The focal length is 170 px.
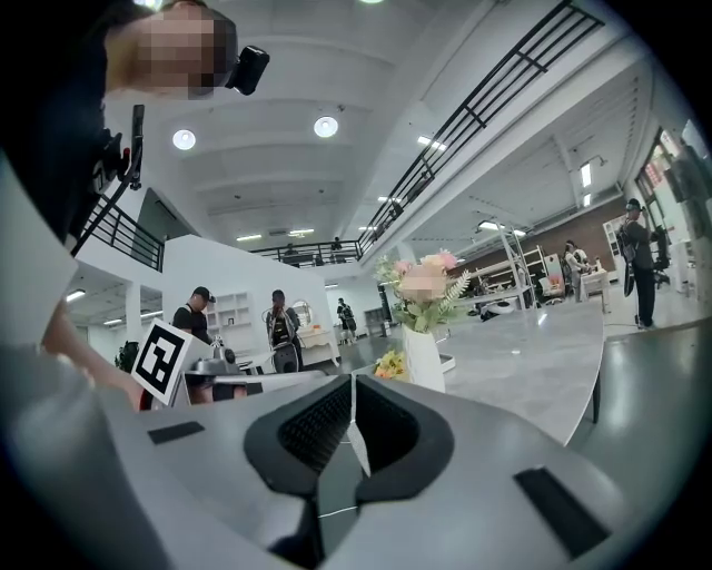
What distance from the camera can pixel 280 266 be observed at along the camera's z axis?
3.67 metres

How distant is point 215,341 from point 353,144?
5877 mm

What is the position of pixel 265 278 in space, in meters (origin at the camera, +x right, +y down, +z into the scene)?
(-1.985, -0.288, 3.448)

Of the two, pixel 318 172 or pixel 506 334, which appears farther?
pixel 318 172

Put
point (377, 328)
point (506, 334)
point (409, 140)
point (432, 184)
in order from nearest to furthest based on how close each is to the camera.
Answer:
point (506, 334) → point (432, 184) → point (409, 140) → point (377, 328)

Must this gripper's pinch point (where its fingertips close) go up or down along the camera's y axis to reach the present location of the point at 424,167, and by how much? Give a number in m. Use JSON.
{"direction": "up", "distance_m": 2.658}

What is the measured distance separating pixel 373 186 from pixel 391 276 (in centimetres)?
623.6

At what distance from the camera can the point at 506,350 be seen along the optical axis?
459 millimetres

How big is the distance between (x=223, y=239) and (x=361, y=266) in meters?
6.97

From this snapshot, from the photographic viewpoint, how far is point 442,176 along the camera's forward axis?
7.036ft

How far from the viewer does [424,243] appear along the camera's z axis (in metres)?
4.51

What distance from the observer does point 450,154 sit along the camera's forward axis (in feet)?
7.43

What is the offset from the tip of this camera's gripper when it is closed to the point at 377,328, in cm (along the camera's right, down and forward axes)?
(85.2, 135.7, 616.9)

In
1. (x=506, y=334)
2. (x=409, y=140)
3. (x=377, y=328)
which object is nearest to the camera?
(x=506, y=334)

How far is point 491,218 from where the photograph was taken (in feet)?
10.95

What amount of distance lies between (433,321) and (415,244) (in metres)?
4.71

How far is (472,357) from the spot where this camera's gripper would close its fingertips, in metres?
0.61

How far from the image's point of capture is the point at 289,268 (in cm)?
373.8

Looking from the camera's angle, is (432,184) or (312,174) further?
(312,174)

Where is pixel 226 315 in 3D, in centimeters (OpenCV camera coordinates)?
(-269.1, 49.4, 299.7)

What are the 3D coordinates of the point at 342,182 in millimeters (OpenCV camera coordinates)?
(-498, -4105, 5622)

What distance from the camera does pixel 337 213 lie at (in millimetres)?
7150

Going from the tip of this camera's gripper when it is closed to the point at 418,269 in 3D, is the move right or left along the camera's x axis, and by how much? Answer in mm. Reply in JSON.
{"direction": "right", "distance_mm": 120}

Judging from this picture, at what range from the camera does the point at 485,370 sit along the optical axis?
0.39 metres

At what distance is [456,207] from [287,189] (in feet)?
18.43

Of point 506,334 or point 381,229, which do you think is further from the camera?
point 381,229

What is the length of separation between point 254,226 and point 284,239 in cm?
166.9
